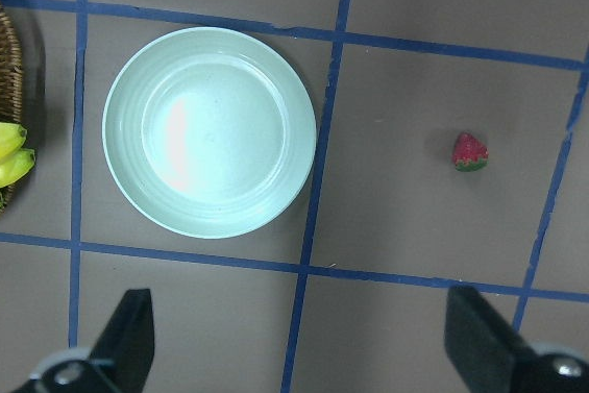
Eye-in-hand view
the plate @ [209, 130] vertical displacement from TCP boresight, wrist camera: Up by 0.02 m.
the plate left or right of hand: Left.
lens-to-plate distance: 0.46 m.
